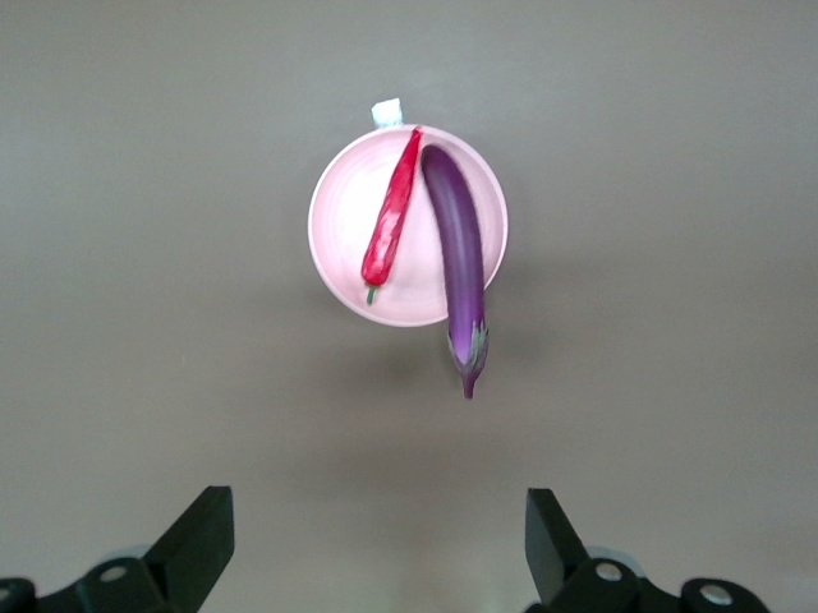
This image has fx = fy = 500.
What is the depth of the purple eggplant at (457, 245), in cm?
48.3
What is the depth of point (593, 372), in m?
0.554
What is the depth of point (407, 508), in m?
0.603
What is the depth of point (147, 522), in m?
0.617
